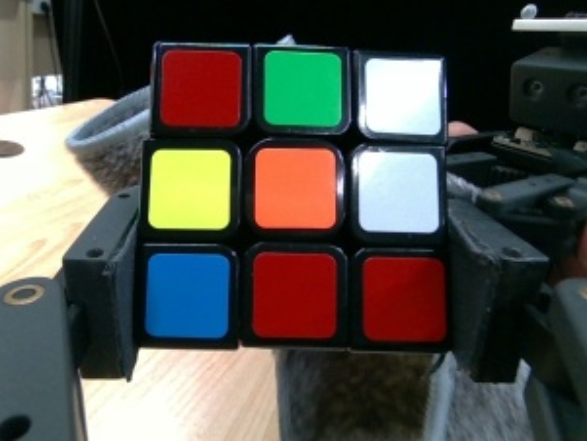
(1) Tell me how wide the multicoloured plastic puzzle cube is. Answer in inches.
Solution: 2.4 in.
